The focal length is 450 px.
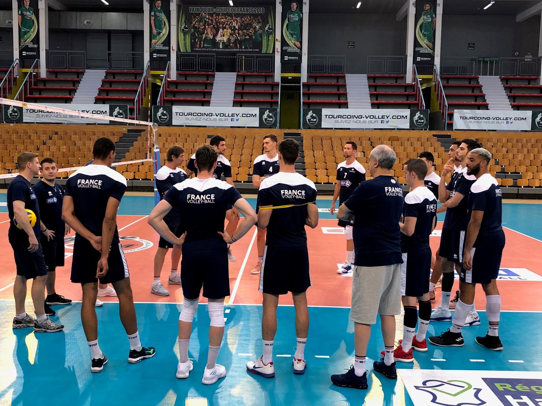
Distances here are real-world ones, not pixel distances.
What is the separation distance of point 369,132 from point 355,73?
856 centimetres

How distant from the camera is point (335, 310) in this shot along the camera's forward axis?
544cm

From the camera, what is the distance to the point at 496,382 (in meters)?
3.74

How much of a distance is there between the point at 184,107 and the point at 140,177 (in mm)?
3952

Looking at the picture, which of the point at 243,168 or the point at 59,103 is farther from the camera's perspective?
the point at 59,103

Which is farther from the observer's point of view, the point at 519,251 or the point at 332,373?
the point at 519,251

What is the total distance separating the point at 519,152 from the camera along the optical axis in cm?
1892

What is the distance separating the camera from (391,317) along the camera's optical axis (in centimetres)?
377

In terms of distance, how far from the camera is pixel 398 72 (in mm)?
26781

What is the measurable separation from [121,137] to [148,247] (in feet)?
42.3

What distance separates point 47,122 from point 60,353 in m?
18.0

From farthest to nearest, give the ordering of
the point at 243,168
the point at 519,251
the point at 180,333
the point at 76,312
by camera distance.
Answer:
the point at 243,168 → the point at 519,251 → the point at 76,312 → the point at 180,333

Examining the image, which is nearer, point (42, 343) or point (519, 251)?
point (42, 343)

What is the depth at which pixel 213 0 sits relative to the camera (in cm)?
2550

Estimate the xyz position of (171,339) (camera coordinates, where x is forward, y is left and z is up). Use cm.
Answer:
(452, 99, -136)

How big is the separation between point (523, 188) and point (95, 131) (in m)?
16.9

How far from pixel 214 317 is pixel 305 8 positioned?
23791 mm

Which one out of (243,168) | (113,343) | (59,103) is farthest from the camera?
(59,103)

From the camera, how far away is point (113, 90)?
2403 cm

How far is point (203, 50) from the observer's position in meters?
25.9

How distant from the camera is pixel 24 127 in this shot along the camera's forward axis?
733 inches

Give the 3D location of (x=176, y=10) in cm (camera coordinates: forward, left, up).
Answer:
(2492, 520, 1058)

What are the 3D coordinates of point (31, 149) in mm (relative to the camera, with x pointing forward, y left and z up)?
(17266, 9086, 2017)
